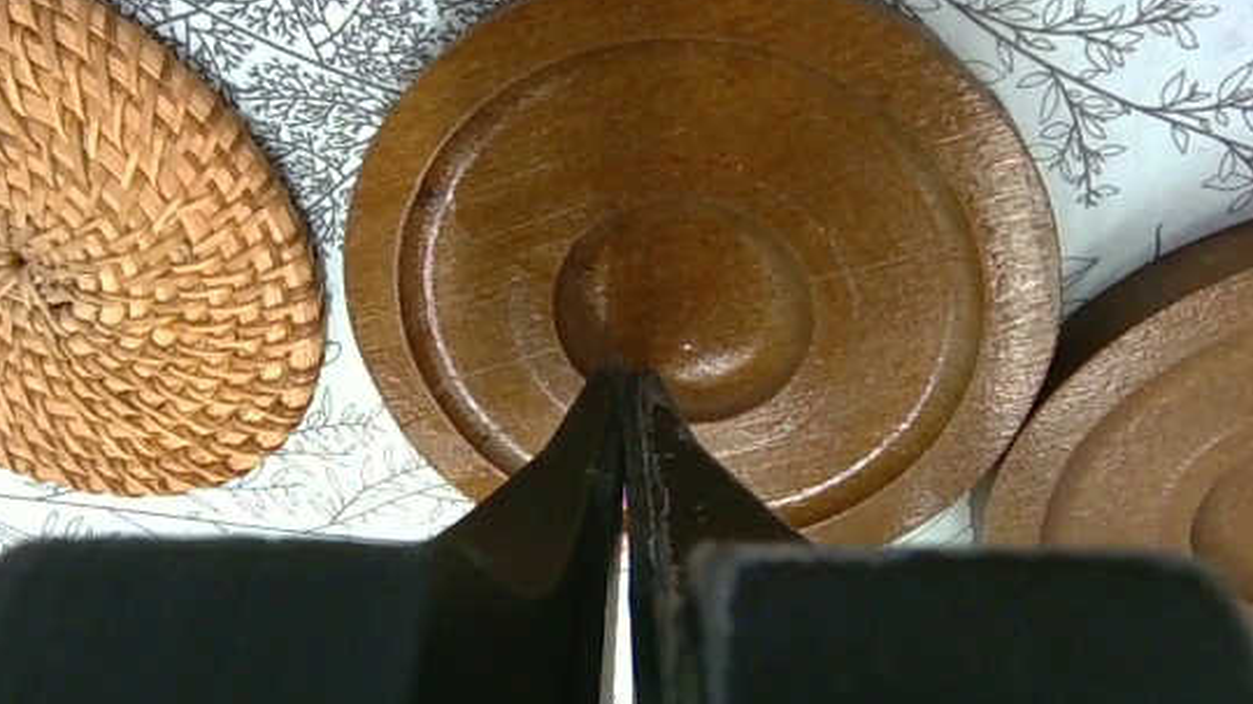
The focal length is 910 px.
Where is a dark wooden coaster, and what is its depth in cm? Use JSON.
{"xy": [712, 173], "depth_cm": 13.1}
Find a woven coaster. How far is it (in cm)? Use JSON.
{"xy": [103, 300], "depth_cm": 15.8}
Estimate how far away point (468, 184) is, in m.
0.136
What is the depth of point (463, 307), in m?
0.147
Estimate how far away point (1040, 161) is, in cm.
13.2
